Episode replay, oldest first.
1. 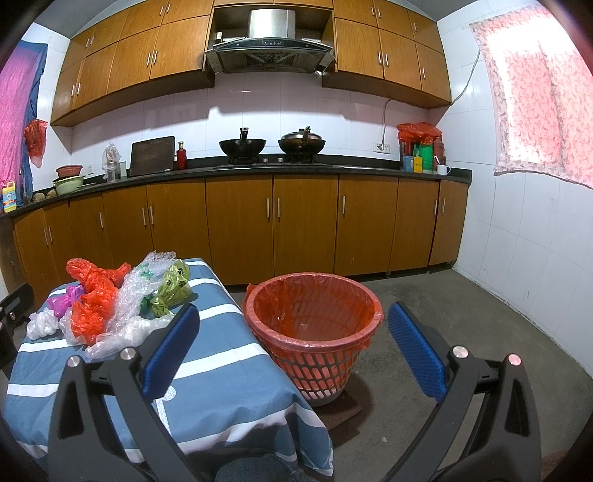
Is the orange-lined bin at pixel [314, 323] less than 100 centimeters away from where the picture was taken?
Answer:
yep
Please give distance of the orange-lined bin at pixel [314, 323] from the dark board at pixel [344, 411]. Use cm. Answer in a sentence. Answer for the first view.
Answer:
The dark board at pixel [344, 411] lies at a distance from the orange-lined bin at pixel [314, 323] of about 27 centimeters.
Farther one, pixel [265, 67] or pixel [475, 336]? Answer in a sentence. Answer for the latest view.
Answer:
Measured from the camera, the farther of pixel [265, 67] and pixel [475, 336] is pixel [265, 67].
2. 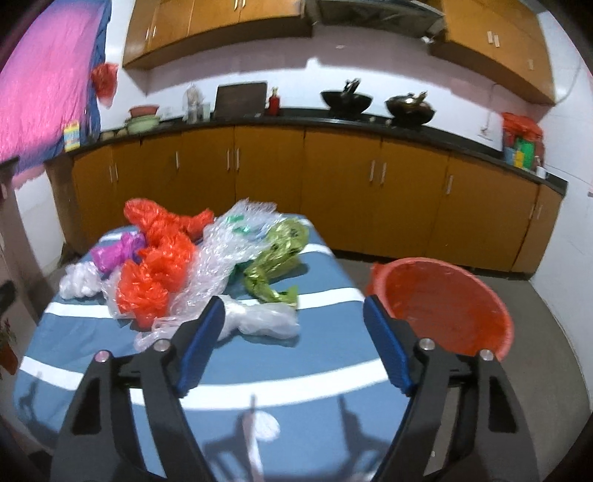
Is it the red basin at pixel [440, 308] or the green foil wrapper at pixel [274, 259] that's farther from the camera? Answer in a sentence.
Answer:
Between the red basin at pixel [440, 308] and the green foil wrapper at pixel [274, 259], the object deeper in the scene is the red basin.
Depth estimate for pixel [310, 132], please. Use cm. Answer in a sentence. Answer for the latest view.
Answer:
Measured from the camera, pixel [310, 132] is 103 centimeters away.
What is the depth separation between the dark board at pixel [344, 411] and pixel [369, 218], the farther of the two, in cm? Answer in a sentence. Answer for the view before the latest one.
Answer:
The front-to-back separation from the dark board at pixel [344, 411] back to pixel [369, 218] is 93 centimeters.
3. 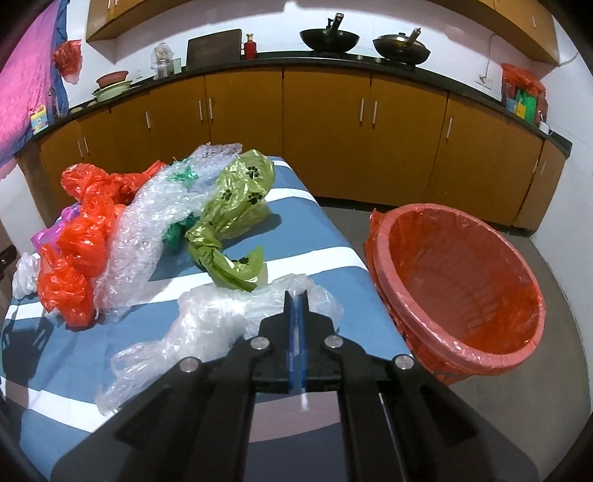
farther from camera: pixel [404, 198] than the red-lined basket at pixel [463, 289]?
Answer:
yep
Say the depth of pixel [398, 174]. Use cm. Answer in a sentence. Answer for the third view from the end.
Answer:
Pixel [398, 174] has a depth from the camera of 131 centimeters.
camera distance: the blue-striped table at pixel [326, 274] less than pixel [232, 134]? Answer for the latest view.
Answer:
yep
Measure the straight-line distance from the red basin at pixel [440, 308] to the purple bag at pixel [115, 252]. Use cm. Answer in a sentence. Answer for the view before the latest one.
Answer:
The purple bag at pixel [115, 252] lies at a distance from the red basin at pixel [440, 308] of about 69 centimeters.
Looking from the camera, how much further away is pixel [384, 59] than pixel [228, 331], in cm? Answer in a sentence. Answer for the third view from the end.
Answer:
The offset in depth of pixel [384, 59] relative to pixel [228, 331] is 86 centimeters.
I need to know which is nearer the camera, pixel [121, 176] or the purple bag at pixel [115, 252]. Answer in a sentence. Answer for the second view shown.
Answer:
The nearer to the camera, of pixel [121, 176] and the purple bag at pixel [115, 252], is the purple bag at pixel [115, 252].
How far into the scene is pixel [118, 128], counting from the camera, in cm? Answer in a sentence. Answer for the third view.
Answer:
The depth of pixel [118, 128] is 99 centimeters.
